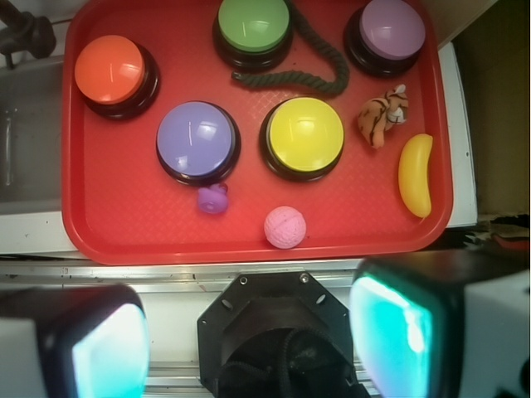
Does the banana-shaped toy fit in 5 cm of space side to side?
Yes.
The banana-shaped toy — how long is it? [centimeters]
8.6
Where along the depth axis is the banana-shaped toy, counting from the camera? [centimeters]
28.0
